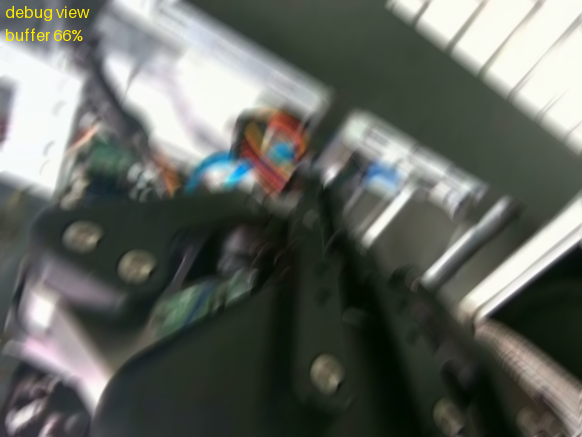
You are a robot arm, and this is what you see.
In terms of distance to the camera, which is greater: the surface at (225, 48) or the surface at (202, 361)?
the surface at (225, 48)
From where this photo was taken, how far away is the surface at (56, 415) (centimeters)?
approx. 32.6 cm
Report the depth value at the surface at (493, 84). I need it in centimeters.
approx. 14.1 cm
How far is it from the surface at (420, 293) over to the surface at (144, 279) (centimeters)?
approx. 8.3 cm
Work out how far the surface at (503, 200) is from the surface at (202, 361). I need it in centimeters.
approx. 17.2 cm
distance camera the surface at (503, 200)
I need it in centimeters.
approx. 17.9 cm
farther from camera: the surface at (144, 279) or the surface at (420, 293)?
the surface at (420, 293)
